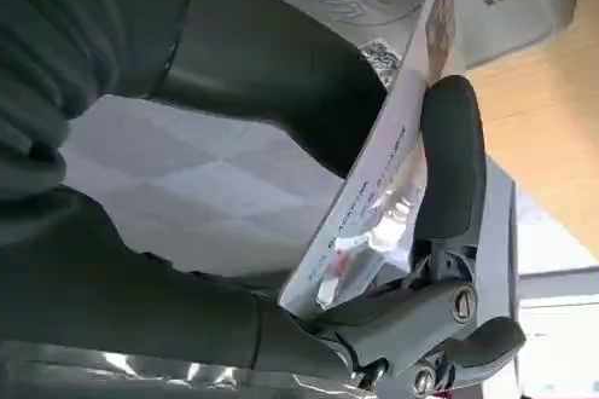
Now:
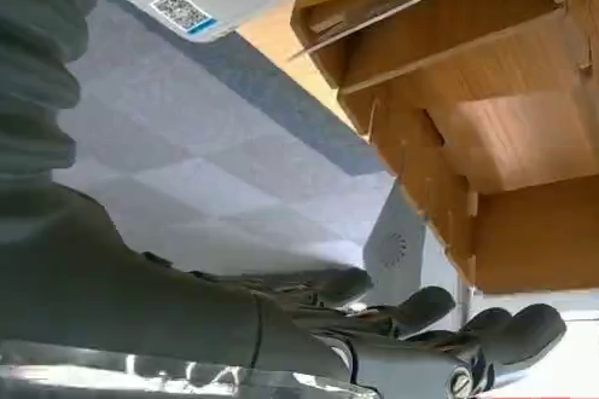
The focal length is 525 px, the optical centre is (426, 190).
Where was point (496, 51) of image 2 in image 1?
out of view
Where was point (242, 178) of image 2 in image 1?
[264, 178]
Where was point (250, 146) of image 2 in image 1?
[274, 146]
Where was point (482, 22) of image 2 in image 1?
out of view
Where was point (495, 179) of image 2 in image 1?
out of view
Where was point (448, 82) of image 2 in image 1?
out of view
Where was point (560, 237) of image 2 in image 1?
out of view
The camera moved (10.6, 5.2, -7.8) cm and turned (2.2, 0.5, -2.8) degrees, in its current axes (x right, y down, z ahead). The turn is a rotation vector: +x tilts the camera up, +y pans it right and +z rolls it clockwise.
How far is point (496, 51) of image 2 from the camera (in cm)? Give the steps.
Same point in image 1: out of view, so can't triangulate
Estimated depth ≈ 21.8 cm
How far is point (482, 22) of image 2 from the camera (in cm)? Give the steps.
Same point in image 1: out of view, so can't triangulate
Estimated depth ≈ 18.9 cm
